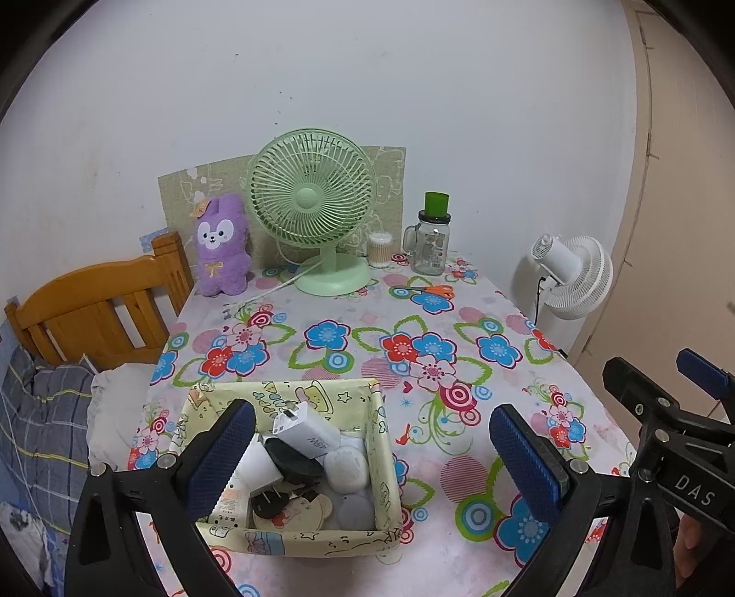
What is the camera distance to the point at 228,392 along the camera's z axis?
0.255 m

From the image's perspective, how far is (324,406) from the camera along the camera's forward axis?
0.277 m

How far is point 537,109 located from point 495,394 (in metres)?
0.818

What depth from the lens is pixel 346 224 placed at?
1.524ft

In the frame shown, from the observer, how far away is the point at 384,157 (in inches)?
23.23

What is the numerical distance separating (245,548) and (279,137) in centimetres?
50.1

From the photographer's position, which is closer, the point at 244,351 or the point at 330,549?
the point at 330,549

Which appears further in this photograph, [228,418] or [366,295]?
[366,295]

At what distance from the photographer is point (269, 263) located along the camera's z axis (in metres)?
0.675

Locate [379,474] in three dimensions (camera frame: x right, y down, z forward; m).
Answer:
(0.007, 0.129, 0.212)

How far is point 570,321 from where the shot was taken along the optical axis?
118.3 cm

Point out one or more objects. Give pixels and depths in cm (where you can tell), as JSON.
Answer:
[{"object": "glass jar", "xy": [432, 241]}, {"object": "floral tablecloth", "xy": [464, 331], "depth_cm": 48.3}, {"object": "black plug", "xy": [294, 459], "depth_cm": 25.1}, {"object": "purple plush", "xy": [223, 253], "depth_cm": 52.5}, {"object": "yellow fabric basket", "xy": [384, 464], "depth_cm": 19.9}, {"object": "green fan", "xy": [312, 202], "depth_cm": 40.9}]

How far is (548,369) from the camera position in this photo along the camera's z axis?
1.316ft

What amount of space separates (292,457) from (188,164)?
0.636 meters

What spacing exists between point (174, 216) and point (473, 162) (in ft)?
2.556

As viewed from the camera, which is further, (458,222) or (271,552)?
(458,222)

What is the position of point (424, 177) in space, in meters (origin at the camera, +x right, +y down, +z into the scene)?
(0.138, -0.365, 0.640)

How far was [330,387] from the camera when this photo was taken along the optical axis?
0.870 feet
